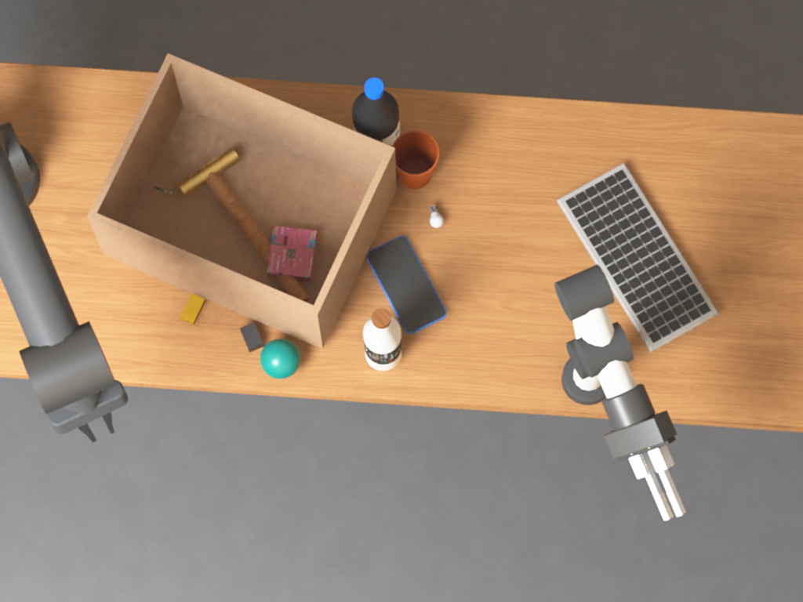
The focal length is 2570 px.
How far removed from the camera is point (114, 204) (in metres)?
4.150

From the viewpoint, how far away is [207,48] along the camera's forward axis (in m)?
5.171

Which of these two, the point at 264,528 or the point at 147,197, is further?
the point at 264,528

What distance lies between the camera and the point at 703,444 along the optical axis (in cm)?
495.1

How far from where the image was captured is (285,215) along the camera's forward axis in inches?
168.62

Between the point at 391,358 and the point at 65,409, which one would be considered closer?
the point at 65,409

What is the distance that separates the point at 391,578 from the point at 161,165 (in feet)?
3.372

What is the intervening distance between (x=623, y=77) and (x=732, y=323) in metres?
1.042

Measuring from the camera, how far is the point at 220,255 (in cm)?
426.6

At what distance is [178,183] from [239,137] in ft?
0.424

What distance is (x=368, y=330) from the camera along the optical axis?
13.336 feet

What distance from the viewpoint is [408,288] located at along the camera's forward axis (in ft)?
13.922

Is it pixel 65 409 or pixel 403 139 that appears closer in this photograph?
pixel 65 409

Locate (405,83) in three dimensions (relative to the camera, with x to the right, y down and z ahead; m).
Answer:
(0.009, -0.437, 5.148)

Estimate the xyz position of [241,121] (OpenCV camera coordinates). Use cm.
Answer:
(-26.7, -29.8, 427.0)

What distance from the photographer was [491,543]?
4904 millimetres

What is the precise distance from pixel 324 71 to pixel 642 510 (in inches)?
42.82
